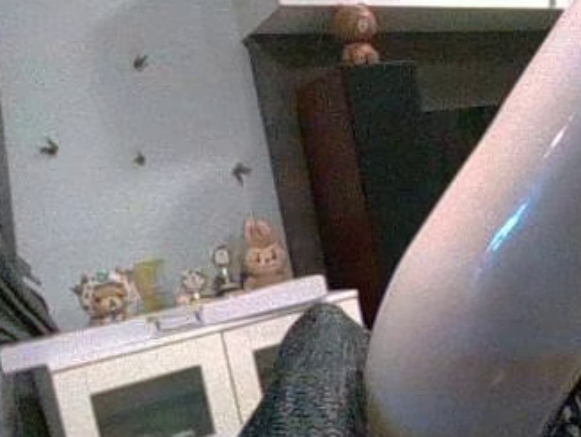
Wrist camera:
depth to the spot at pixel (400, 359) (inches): 3
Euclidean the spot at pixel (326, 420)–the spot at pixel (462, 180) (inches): 1
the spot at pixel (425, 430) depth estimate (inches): 3
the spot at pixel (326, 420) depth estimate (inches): 3
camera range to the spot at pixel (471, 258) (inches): 3
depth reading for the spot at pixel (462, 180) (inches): 3
